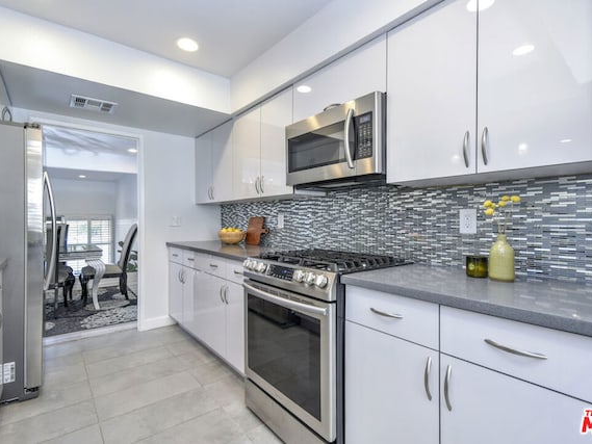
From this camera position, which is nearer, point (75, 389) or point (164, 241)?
point (75, 389)

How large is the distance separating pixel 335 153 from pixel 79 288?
5627 millimetres

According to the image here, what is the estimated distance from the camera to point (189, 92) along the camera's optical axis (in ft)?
8.77

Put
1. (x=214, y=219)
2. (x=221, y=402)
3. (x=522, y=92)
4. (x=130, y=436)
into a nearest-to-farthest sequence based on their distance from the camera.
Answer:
1. (x=522, y=92)
2. (x=130, y=436)
3. (x=221, y=402)
4. (x=214, y=219)

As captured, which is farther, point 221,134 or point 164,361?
point 221,134

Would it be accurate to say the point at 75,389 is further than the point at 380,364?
Yes

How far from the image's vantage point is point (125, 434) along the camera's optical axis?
1.74 meters

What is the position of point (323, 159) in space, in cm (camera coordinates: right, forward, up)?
(16, 192, 37)

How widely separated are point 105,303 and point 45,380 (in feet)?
7.42

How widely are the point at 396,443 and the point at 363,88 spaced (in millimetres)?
1656

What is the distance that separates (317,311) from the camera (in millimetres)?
1454

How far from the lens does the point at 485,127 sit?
4.13ft

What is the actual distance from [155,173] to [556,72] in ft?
11.1

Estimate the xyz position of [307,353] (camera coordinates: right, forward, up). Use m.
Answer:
(0.06, 1.55, -0.63)

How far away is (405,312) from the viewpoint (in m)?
1.21

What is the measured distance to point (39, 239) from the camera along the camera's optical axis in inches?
82.3

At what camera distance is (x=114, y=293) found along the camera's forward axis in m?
5.01

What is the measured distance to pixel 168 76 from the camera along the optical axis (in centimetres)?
256

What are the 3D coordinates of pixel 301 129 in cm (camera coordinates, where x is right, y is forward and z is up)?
(3, 204, 59)

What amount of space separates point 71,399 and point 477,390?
2.36 metres

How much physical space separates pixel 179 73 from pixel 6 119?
1.28 m

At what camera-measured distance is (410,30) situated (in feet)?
4.97

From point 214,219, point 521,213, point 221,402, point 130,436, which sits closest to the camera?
point 521,213
